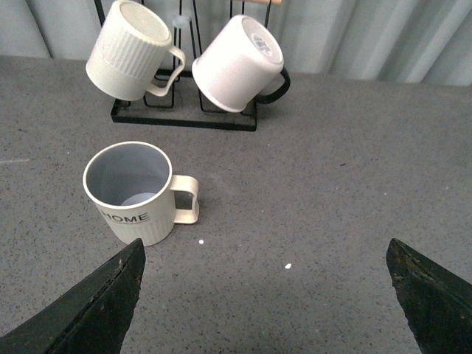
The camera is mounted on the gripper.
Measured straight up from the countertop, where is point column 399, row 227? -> roughly 0.0 in
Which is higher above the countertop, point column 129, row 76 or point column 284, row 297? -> point column 129, row 76
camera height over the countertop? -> roughly 12.7 in
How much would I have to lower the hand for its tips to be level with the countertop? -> roughly 9.1 in
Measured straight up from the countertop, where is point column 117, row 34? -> roughly 5.8 in
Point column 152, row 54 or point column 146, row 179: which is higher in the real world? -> point column 152, row 54
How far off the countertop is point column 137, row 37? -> roughly 5.8 in
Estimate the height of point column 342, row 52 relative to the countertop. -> roughly 1.2 in
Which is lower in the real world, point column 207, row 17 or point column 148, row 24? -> point column 207, row 17
